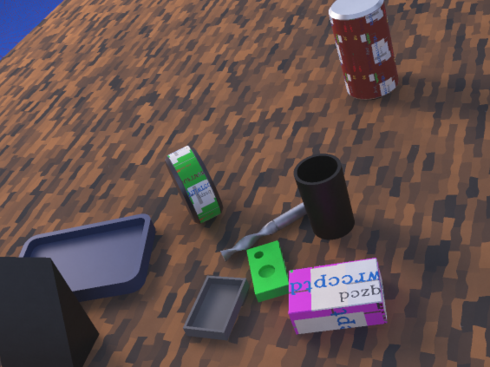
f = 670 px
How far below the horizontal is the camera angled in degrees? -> 37
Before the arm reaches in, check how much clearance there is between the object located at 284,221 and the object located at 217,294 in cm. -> 2.8
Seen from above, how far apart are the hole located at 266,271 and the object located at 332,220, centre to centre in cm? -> 9.1
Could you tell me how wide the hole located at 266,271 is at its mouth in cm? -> 1.7
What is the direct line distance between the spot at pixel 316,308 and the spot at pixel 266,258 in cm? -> 10.4
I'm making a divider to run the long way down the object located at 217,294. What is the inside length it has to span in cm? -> 6.0
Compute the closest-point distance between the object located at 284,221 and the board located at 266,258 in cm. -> 0.8
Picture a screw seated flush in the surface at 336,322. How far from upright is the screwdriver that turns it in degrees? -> 90
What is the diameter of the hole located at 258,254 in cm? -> 1.0
